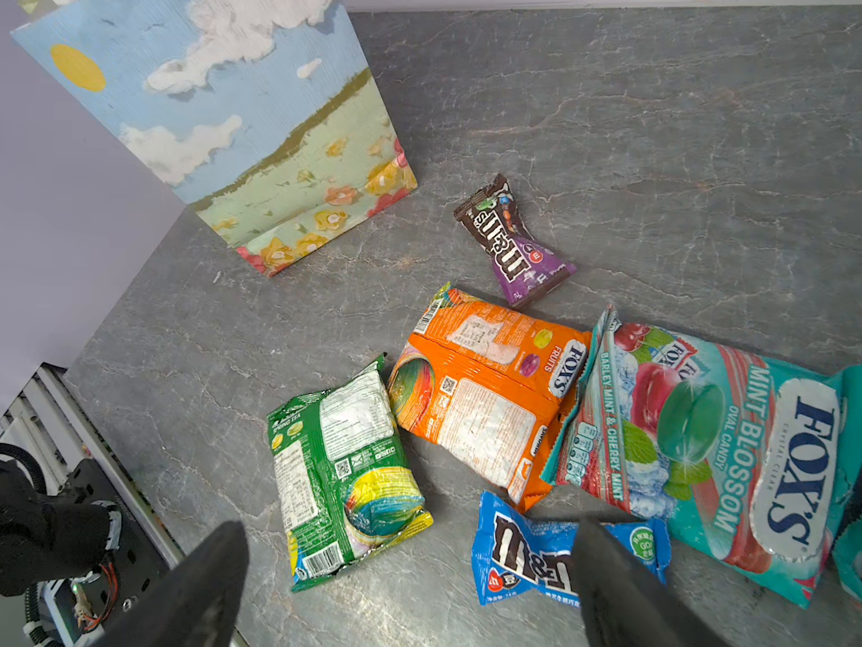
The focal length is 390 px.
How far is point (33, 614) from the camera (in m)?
0.392
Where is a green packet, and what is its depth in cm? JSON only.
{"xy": [351, 494], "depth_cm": 29.6}
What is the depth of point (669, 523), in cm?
23.2
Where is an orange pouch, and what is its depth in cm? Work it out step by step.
Location: (488, 367)
Opposite edges: (396, 364), (558, 422)
Apparent span = √((558 − 396)² + (422 − 364)²) = 172 px
Physical span ≈ 13.5 cm
Depth = focal length × physical span / apparent span = 390 × 13.5 / 172 = 30.6 cm
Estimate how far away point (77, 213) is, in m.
0.534
